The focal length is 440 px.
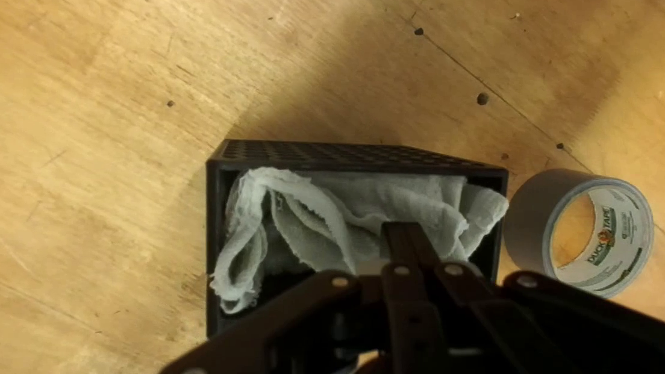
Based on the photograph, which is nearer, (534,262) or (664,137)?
(534,262)

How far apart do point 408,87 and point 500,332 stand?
0.25m

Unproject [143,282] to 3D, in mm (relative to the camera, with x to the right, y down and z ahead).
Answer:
(-134, 68, 310)

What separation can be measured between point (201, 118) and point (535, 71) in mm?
247

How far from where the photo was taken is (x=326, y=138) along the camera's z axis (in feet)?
1.04

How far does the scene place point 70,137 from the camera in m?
0.28

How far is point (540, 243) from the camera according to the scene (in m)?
0.32

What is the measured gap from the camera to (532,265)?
0.33 metres

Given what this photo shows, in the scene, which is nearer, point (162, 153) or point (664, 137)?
point (162, 153)

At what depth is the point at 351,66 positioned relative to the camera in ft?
1.02

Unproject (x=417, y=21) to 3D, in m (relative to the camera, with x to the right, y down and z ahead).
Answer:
(0.059, -0.116, 0.313)

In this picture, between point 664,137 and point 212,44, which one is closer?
point 212,44

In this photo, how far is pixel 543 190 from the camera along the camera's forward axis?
0.33 meters

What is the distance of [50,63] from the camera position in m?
0.28

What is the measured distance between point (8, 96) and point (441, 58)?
0.944ft

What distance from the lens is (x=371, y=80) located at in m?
0.31

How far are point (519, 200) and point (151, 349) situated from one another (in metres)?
0.30

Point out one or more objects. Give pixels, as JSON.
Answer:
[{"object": "towel", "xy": [316, 231]}]
